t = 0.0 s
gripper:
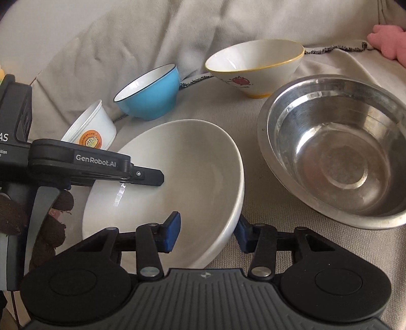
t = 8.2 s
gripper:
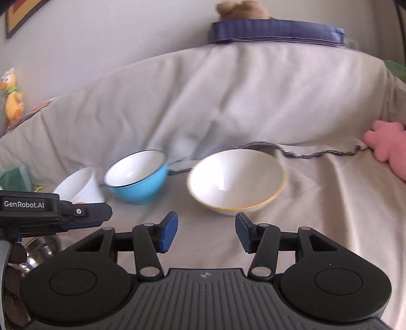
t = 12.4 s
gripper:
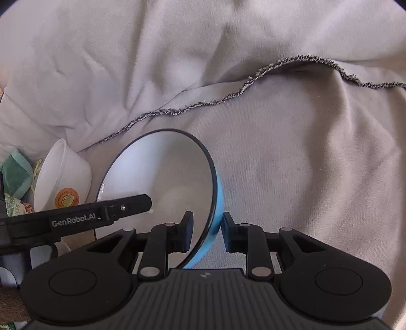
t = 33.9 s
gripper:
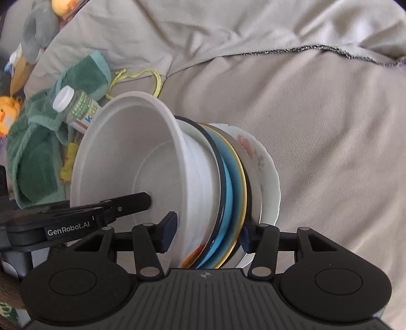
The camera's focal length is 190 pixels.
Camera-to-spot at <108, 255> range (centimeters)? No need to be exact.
roughly 6cm
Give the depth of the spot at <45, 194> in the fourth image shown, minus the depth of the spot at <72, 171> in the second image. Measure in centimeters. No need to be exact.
-9cm
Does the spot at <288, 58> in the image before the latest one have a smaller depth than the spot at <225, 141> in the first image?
no
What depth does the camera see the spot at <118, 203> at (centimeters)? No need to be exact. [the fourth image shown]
roughly 14cm
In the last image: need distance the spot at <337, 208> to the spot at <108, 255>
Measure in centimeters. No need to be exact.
roughly 22cm
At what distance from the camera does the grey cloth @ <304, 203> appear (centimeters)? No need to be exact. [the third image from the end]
roughly 29cm
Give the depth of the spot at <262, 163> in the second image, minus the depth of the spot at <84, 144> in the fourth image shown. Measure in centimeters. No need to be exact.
19cm
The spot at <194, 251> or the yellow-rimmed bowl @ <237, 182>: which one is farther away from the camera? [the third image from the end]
the yellow-rimmed bowl @ <237, 182>
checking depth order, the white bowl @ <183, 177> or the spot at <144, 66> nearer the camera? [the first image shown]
the white bowl @ <183, 177>
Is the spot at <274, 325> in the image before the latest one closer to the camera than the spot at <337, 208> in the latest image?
yes
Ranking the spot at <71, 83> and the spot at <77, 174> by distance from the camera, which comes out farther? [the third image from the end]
the spot at <71, 83>
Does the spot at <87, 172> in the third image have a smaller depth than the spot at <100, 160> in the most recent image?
no
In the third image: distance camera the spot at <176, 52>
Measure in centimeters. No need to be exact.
roughly 23cm
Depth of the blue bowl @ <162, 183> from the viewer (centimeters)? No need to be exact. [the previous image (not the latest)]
roughly 17cm
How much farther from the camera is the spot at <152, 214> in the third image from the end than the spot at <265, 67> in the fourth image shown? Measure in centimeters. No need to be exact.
6cm
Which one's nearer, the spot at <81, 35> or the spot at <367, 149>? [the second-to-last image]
the spot at <367, 149>
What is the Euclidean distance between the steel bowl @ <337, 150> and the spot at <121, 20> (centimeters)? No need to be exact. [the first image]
roughly 49cm
